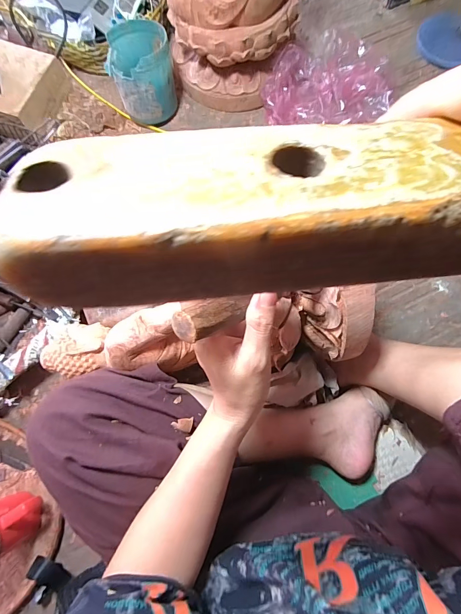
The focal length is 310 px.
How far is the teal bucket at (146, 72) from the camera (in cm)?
60.0
